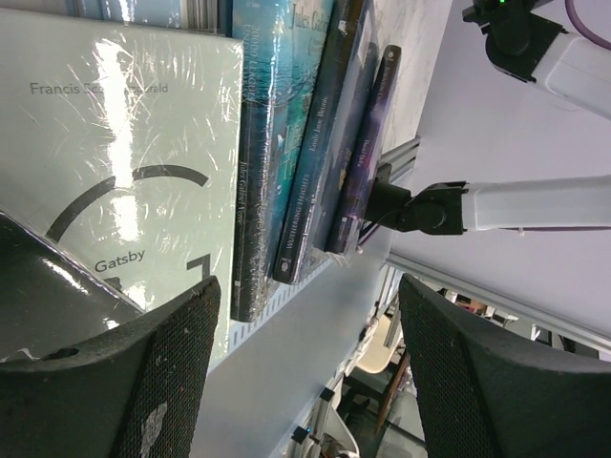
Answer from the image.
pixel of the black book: (49, 297)
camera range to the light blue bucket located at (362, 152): not visible
